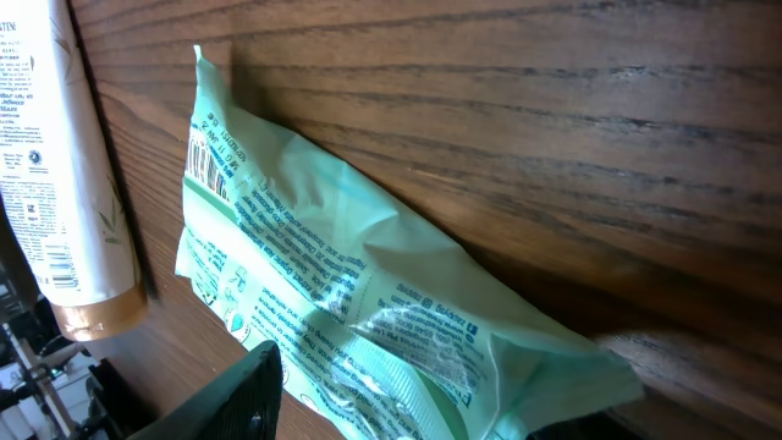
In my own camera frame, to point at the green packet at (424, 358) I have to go up.
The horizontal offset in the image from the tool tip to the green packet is 0.8 cm right.
